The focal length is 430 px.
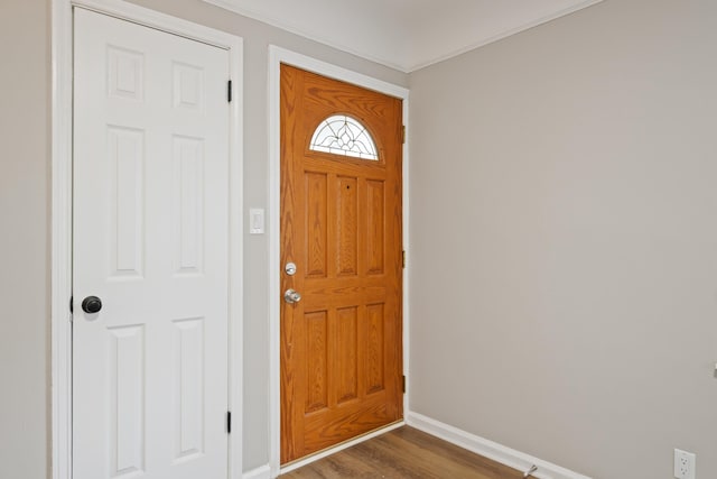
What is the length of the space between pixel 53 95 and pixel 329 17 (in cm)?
146

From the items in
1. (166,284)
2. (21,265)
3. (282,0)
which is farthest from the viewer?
(282,0)

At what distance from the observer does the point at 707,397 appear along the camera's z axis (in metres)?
1.74

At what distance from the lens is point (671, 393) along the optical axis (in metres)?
1.83

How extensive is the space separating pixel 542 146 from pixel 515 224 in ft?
1.41

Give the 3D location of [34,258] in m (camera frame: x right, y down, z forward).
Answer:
(-1.20, 0.07, 1.60)

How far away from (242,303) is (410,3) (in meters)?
1.93

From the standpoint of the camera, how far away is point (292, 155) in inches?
92.4

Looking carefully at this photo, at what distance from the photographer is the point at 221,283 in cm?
207

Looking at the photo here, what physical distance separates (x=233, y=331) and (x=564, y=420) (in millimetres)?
1691

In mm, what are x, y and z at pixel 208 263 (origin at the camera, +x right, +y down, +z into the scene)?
(-697, 110, 2023)

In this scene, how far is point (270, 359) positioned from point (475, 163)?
159 centimetres

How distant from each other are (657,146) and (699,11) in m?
0.54

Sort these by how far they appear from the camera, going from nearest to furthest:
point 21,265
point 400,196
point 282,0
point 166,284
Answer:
point 21,265 < point 166,284 < point 282,0 < point 400,196

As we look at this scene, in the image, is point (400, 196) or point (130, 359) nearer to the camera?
point (130, 359)

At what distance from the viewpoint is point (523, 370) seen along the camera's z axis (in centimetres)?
232

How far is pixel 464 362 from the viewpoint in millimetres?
2602

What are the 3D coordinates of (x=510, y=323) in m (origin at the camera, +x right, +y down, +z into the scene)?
(0.83, 0.46, 2.38)

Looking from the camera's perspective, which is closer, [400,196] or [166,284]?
[166,284]

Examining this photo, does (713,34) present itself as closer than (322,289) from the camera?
Yes

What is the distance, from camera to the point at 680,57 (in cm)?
181

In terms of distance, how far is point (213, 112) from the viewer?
6.65 ft

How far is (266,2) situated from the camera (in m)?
2.20
